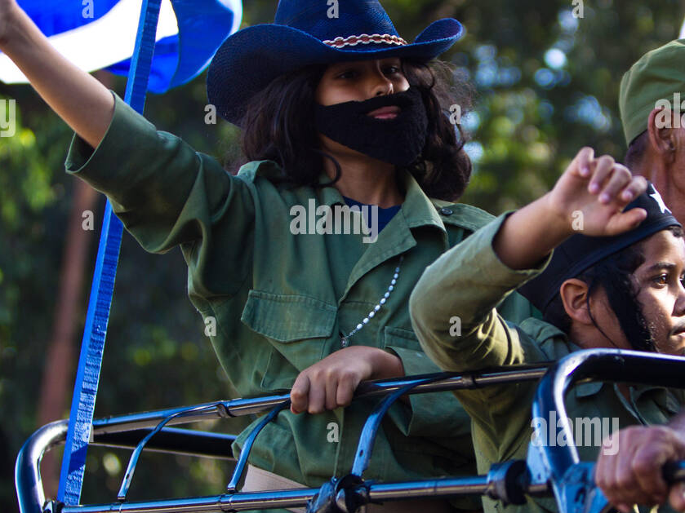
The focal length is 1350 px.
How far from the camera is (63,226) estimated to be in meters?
9.22

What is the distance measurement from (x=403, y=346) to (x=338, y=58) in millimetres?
677

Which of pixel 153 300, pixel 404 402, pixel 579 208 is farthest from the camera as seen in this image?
pixel 153 300

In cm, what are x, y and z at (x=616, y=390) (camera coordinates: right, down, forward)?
(52, 25, 255)

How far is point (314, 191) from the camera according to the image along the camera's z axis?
122 inches

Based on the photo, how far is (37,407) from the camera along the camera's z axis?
8938mm

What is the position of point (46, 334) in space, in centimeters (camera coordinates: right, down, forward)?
(-200, 53, 910)

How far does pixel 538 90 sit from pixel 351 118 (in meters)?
7.36

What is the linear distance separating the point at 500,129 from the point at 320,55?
7351 mm

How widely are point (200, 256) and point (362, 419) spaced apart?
20.4 inches

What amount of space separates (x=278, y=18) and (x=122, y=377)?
20.5 feet

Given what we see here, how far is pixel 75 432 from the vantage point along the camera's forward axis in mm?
2954

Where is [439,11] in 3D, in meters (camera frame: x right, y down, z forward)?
(0.75, -1.90, 10.42)

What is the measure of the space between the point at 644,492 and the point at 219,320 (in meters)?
1.45

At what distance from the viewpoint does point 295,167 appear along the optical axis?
3097 mm

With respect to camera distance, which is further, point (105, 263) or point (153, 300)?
point (153, 300)

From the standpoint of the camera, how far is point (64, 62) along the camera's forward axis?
2.66 metres

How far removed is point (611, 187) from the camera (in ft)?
6.33

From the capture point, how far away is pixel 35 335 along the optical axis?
9.06 m

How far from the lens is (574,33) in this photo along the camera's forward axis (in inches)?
385

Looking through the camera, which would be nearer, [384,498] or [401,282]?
[384,498]

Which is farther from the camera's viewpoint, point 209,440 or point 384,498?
point 209,440

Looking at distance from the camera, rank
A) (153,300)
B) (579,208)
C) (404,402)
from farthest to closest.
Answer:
1. (153,300)
2. (404,402)
3. (579,208)
